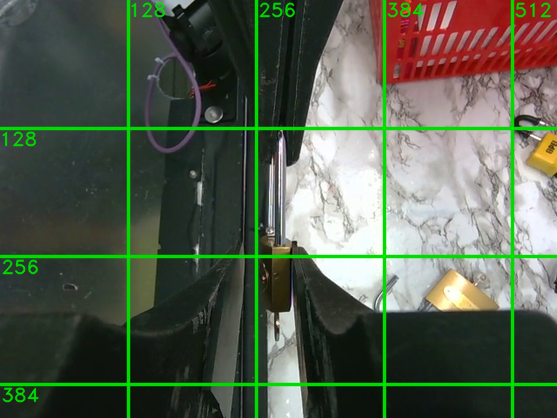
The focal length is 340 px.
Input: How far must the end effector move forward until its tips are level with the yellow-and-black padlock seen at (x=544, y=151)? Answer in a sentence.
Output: The approach-axis offset between the TCP and the yellow-and-black padlock seen at (x=544, y=151) is 24.7 cm.
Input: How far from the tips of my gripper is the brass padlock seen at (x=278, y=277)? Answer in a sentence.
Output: Measured at the fingertips, my distance to the brass padlock seen at (x=278, y=277) is 1.9 cm.
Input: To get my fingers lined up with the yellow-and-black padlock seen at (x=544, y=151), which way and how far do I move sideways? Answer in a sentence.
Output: The lateral offset of the yellow-and-black padlock seen at (x=544, y=151) from the gripper fingertips is 33.9 cm to the right.
